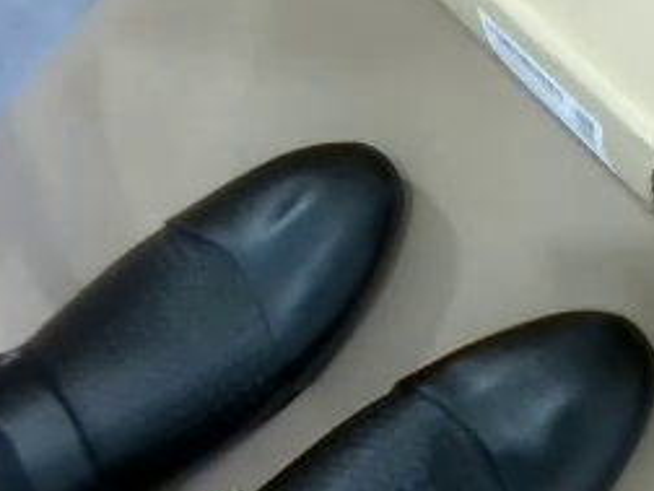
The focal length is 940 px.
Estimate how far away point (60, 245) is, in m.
0.413
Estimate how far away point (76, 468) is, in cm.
30.9
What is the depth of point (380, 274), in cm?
36.1
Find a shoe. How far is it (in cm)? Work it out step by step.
Position in the image: (224, 313)
Edges: (60, 311), (184, 468)
Span in pixels = sqrt((184 - 60)^2 + (468 - 311)^2) = 200 px
True span: about 7.1 cm
Depth = focal length * true span / span in pixels = 940 * 7.1 / 200 = 33.4 cm
